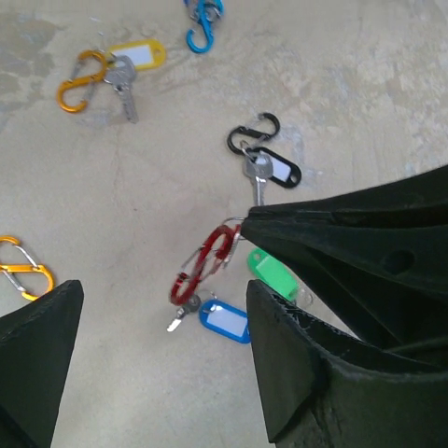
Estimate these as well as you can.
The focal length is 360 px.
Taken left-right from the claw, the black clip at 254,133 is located 3 inches right.
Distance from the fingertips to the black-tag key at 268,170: 7 inches.
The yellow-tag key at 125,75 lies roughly 8 inches from the fingertips.
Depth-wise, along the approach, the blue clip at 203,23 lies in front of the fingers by 10 inches.
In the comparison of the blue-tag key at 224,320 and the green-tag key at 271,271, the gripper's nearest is the blue-tag key.
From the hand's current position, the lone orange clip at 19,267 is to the left.
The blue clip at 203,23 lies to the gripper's right.
